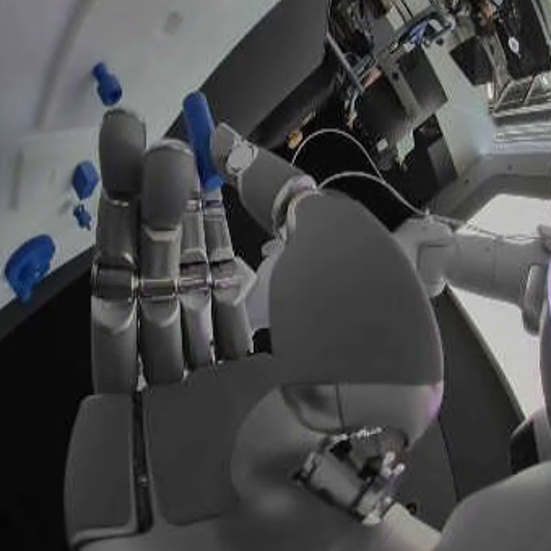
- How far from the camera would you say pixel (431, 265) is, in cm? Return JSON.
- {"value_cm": 36}
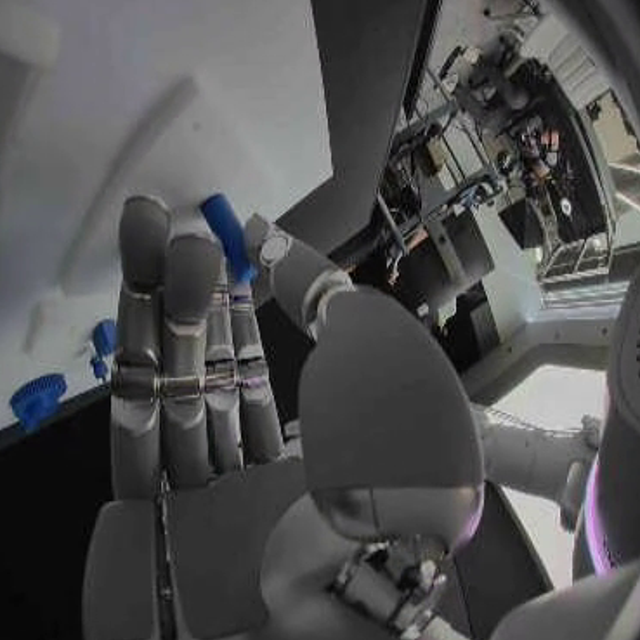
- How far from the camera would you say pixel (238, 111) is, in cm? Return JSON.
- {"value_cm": 8}
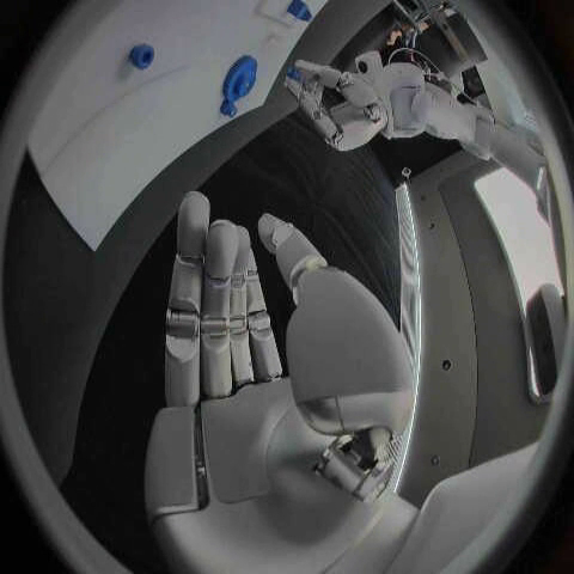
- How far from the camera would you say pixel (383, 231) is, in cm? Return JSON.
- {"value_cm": 150}
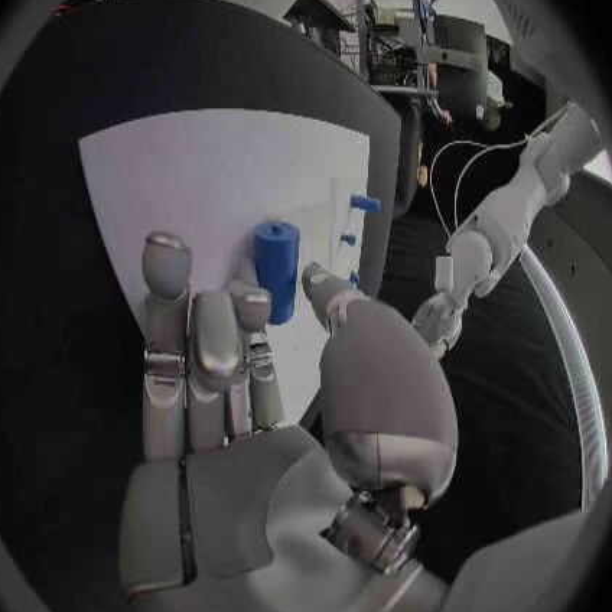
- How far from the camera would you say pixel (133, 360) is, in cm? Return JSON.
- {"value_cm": 8}
